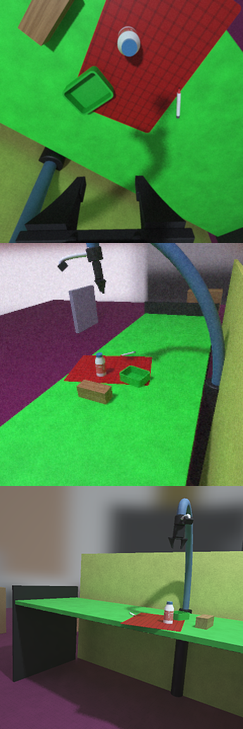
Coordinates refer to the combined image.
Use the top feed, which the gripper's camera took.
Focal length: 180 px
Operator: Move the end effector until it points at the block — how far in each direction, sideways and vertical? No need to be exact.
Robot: 14cm left and 12cm up
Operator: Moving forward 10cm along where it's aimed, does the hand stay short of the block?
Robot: yes
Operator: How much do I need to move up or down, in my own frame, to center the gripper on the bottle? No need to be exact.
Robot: 8cm up
